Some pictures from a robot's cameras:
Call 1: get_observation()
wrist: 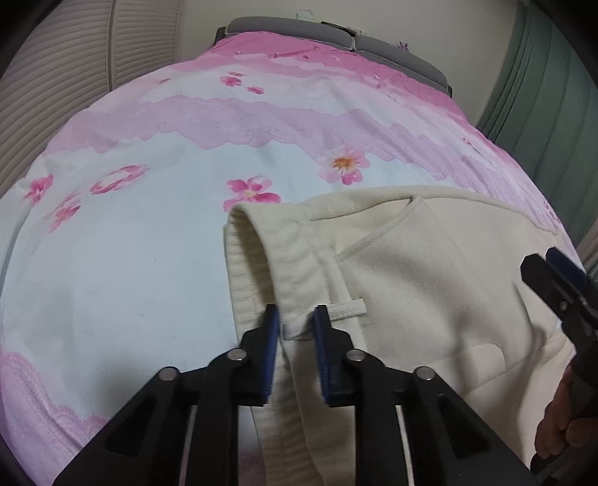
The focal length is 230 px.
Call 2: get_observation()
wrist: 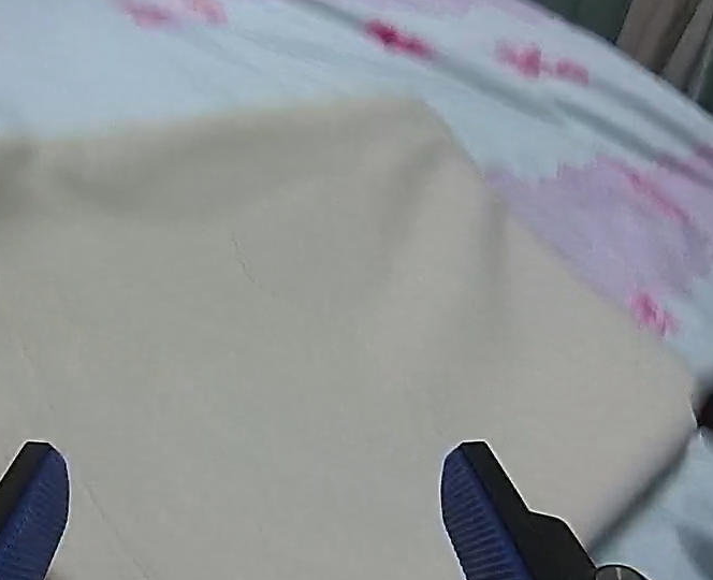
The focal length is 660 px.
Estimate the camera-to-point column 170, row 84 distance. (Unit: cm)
32.5
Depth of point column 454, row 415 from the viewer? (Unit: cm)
24.9
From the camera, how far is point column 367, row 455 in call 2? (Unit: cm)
22.1
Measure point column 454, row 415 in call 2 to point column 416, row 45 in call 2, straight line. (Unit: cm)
38.1
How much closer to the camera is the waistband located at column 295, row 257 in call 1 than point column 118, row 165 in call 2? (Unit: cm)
14.4
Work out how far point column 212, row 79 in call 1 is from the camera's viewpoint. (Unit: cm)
31.7
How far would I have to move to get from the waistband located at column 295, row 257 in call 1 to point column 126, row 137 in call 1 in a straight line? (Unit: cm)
26.3
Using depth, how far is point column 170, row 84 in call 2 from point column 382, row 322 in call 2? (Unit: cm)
17.0
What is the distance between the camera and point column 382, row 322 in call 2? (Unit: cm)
27.3
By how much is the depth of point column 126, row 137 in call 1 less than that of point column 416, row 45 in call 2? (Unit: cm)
33.9
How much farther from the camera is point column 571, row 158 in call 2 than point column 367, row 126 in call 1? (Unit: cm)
20.0
